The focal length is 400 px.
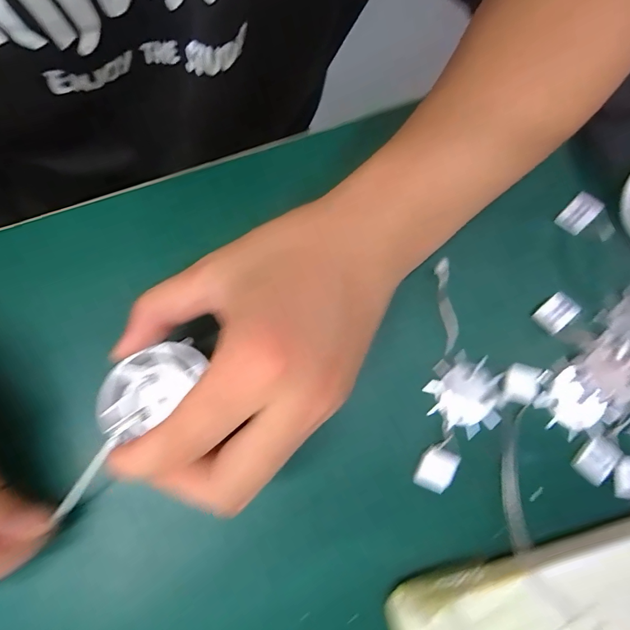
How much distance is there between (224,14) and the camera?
8.10 inches

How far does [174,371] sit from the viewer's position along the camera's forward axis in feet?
0.609

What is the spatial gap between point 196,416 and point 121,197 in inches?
6.87

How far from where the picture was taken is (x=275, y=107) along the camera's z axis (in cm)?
30.7

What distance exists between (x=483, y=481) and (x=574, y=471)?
53 millimetres

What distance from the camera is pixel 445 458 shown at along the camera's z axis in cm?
20.1

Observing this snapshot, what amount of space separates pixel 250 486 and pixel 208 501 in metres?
0.017

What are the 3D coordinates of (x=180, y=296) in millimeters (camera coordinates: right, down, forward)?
(-59, -8, 176)

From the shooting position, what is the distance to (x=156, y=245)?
0.260 metres

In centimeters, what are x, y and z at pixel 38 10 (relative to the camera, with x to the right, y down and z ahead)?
(-12.0, -13.2, 17.3)

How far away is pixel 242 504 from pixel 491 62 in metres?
0.243

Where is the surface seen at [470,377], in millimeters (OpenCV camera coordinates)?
(83, 33, 213)

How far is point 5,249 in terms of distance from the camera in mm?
243

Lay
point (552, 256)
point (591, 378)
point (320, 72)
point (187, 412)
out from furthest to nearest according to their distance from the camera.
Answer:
1. point (320, 72)
2. point (552, 256)
3. point (591, 378)
4. point (187, 412)

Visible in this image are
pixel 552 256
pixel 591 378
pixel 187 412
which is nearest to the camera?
pixel 187 412

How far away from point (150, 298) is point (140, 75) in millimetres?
144

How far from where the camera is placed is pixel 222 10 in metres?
0.203

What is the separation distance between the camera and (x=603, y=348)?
0.708 ft

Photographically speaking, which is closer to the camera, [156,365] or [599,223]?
[156,365]

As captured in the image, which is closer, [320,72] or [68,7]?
[68,7]

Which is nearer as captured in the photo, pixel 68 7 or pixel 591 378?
pixel 68 7

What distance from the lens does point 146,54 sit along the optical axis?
22.4 centimetres

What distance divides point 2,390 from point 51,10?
7.92 inches
